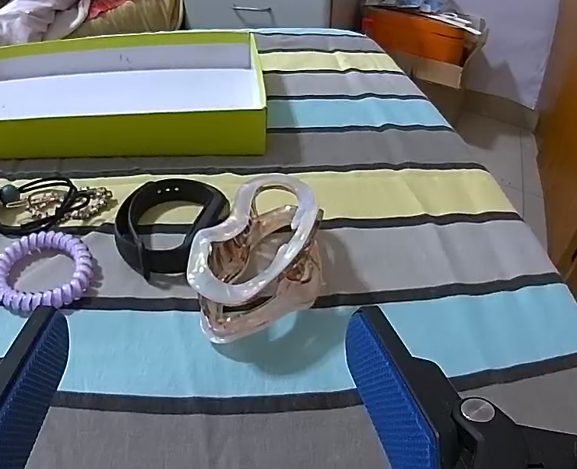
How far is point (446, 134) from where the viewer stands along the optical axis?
0.34m

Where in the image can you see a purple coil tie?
[44,269]

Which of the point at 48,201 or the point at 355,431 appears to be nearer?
the point at 355,431

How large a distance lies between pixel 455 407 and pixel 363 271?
153mm

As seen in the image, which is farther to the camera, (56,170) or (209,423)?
(56,170)

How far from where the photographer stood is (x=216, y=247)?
0.640 ft

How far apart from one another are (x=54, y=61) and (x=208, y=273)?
0.32 meters

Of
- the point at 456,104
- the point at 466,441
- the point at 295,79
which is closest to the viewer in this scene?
the point at 466,441

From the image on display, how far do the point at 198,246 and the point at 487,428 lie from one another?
0.447 feet

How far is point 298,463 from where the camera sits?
161 millimetres

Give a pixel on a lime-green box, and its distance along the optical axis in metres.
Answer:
(83,137), 0.279 metres

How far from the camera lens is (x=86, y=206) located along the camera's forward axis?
241 millimetres

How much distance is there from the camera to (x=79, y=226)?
0.804 ft

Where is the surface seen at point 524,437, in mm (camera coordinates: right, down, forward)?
(43, 36, 73)

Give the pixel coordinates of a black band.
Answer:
[165,227]

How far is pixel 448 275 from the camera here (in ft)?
0.78

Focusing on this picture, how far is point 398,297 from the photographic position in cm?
22.4

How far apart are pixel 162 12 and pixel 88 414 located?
1.11 metres

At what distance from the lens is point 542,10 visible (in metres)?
1.20

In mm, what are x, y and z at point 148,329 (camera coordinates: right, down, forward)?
(-60, 42, 200)
